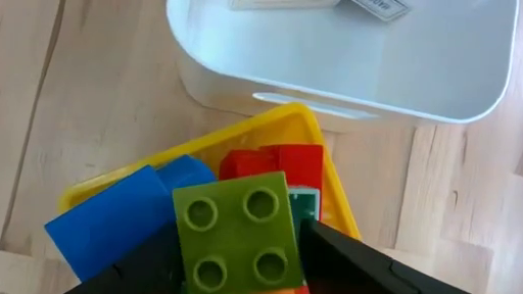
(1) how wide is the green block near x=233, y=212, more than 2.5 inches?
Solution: nope
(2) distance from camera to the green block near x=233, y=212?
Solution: 3.4 inches
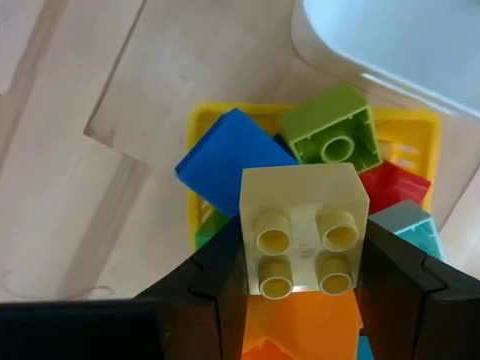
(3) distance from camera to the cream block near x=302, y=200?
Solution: 3.2 inches
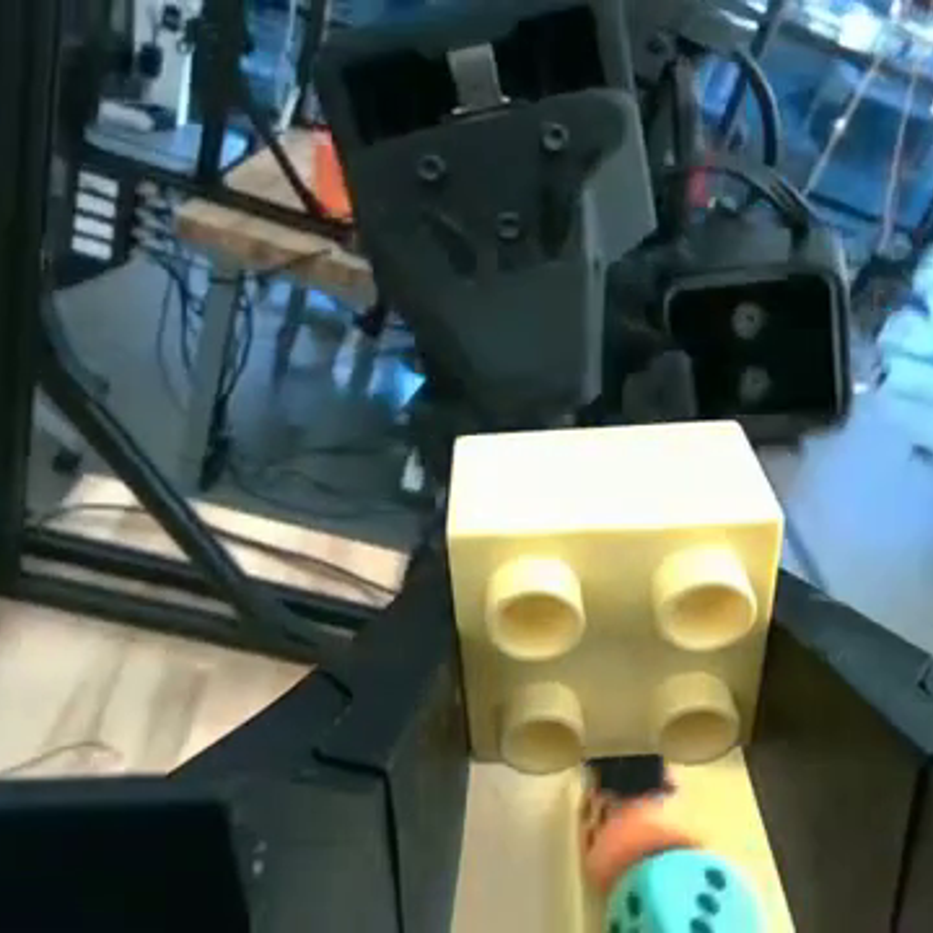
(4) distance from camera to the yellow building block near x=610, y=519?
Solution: 3.2 inches
